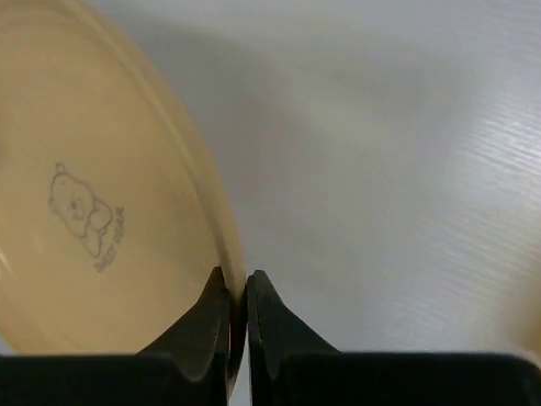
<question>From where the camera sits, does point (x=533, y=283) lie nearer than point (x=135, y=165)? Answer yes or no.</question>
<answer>no</answer>
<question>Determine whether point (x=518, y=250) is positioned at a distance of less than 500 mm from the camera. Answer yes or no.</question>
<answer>yes</answer>
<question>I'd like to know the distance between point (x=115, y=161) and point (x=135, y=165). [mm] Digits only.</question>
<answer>10</answer>
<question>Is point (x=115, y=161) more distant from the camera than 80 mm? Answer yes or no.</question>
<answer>yes</answer>
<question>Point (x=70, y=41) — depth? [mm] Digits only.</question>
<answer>154</answer>
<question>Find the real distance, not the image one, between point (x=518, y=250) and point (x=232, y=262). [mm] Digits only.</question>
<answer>195</answer>
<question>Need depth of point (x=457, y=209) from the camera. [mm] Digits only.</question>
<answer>258</answer>
